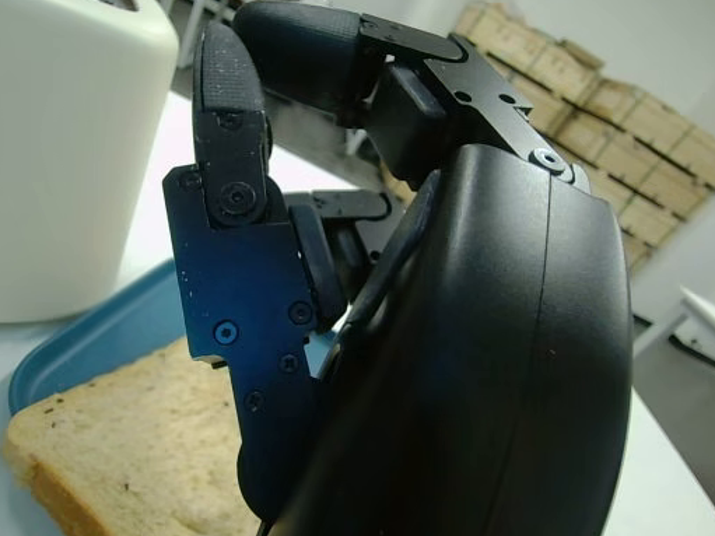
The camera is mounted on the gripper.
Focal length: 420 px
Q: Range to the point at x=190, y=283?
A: Roughly 7.0 cm from the viewpoint.
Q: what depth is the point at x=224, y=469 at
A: Looks like 19.7 cm.
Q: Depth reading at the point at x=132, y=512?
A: Maybe 16.3 cm.
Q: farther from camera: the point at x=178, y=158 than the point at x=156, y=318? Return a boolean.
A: true
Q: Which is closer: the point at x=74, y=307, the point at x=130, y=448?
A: The nearer one is the point at x=130, y=448.
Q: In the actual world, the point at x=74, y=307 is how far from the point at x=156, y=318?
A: About 4.6 cm, straight-line.
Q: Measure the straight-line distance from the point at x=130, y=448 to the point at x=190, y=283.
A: ~15.0 cm
